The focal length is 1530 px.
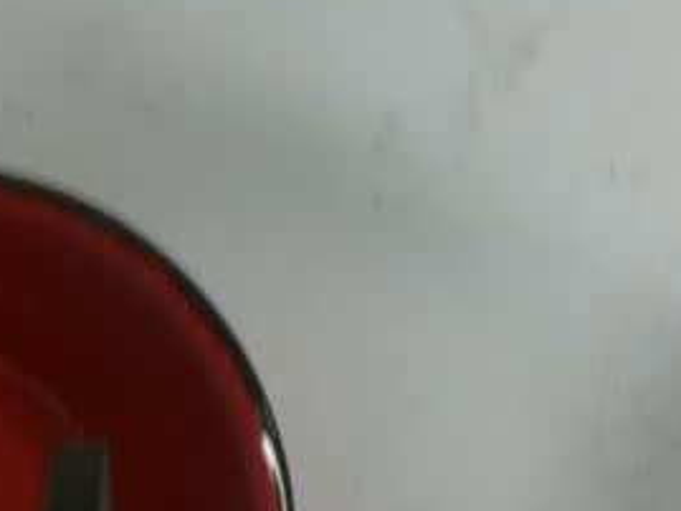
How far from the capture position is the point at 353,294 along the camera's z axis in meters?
0.35

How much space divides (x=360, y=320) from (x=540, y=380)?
4.2 cm

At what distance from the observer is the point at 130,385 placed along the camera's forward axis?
326mm

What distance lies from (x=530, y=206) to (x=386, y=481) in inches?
2.85

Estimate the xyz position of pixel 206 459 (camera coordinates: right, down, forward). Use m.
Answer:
(-0.028, 0.043, 0.321)

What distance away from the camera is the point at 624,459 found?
34.5cm

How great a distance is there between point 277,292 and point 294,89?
0.05 metres

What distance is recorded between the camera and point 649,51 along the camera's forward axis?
37.0cm

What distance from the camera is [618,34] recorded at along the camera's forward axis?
0.37 meters

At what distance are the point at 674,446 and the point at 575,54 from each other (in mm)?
94

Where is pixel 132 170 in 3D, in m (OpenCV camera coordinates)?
(-0.049, -0.020, 0.356)

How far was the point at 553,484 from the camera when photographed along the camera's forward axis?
0.34 m

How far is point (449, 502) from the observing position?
0.34 m

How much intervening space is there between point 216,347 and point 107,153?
6.4cm

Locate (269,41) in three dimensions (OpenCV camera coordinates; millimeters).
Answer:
(-17, -52, 366)

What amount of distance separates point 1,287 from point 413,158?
0.332 feet

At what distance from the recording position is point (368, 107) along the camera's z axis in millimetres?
363

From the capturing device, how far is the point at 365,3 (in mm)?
370
